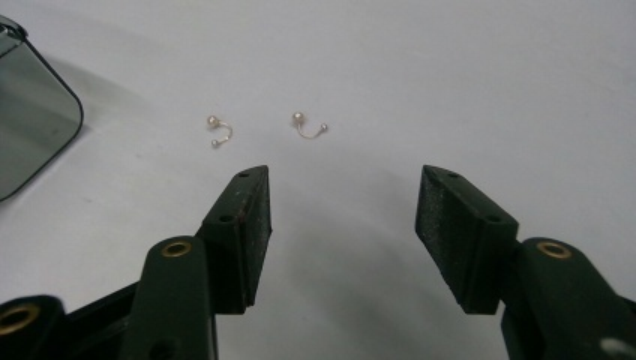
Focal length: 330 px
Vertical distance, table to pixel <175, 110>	0.0 centimeters.
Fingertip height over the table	1.6 centimeters.
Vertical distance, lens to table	11.8 centimeters.
